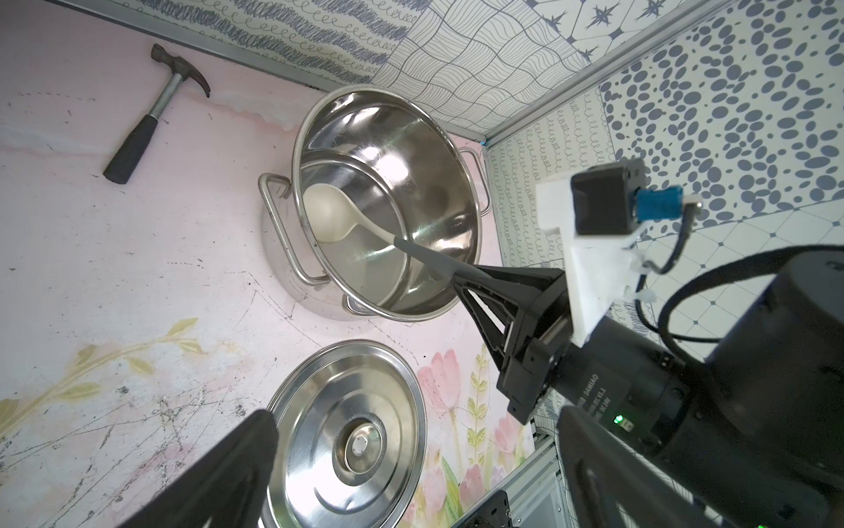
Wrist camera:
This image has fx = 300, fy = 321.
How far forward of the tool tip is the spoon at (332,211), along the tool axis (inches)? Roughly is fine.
12 in
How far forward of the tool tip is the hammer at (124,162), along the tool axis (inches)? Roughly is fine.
10 in
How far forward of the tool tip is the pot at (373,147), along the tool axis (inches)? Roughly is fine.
17 in
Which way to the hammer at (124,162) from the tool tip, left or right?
left
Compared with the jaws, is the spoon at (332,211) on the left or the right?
left
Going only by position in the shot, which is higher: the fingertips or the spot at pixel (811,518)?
the fingertips
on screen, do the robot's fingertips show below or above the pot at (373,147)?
below
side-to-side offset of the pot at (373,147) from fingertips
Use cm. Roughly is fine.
7 cm to the left
